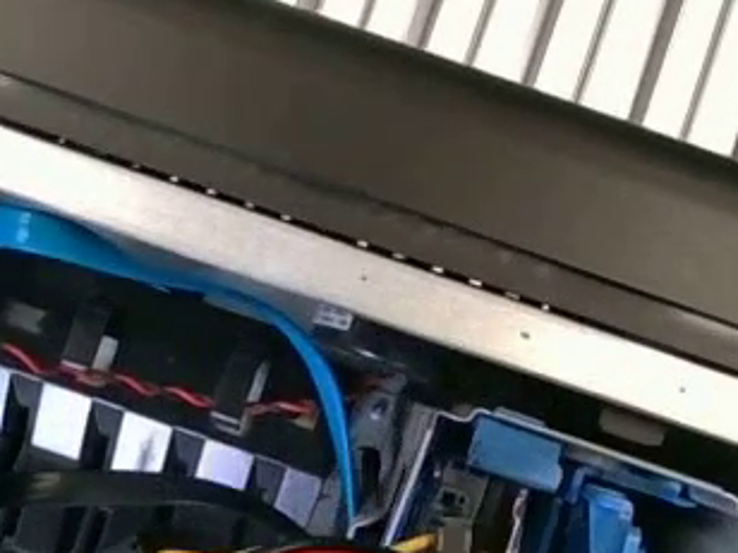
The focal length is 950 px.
Input: Is the disk at (588, 527) or the surface at (180, 214) the nearer one?
Output: the surface at (180, 214)
Input: How much distance lies between the surface at (410, 101) and the disk at (588, 527), point to point (inches)?
Output: 4 in
Input: How far back from the lens is the surface at (458, 283) (inches)?
Output: 6 in
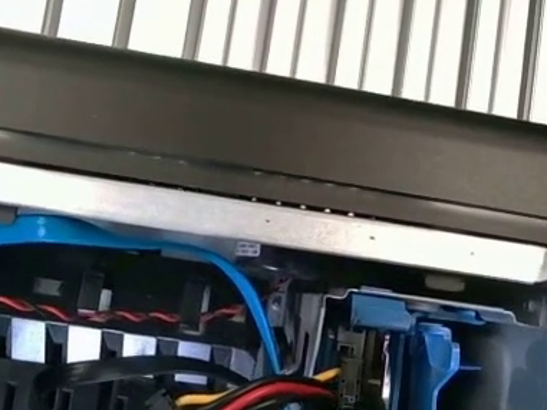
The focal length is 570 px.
Input: Is the surface at (23, 230) or the surface at (260, 364) the nearer one?
Output: the surface at (23, 230)
Input: How much distance lies between the surface at (470, 131) and the disk at (412, 357), point to point (inches)?
Output: 3 in
Input: How far back from the lens is the disk at (412, 357) (inches)?
Output: 8 in
